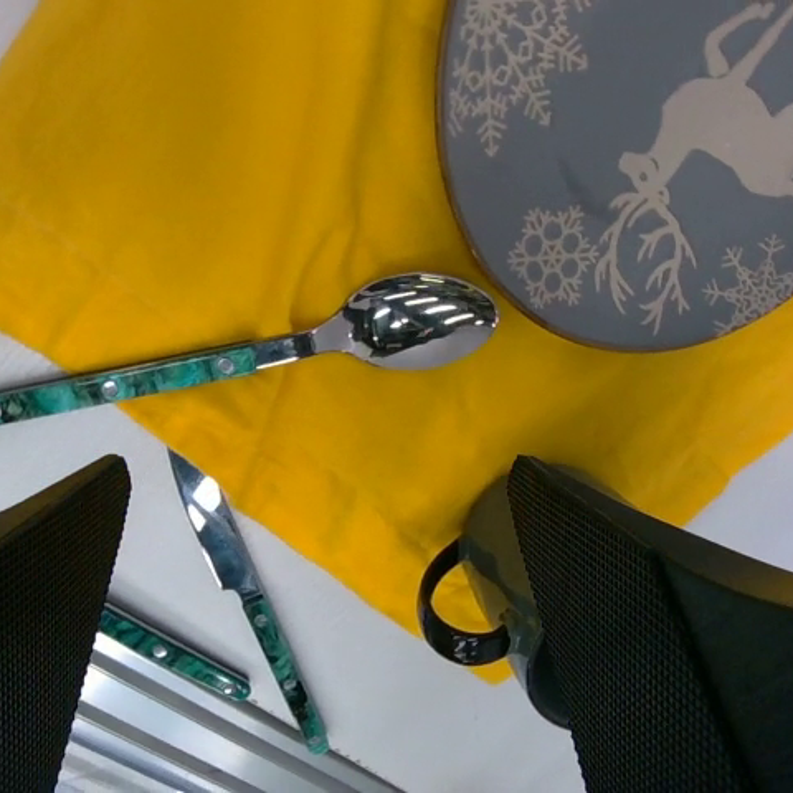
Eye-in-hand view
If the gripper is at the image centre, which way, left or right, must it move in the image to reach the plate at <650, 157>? right
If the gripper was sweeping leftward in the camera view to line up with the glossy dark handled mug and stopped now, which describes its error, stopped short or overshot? overshot
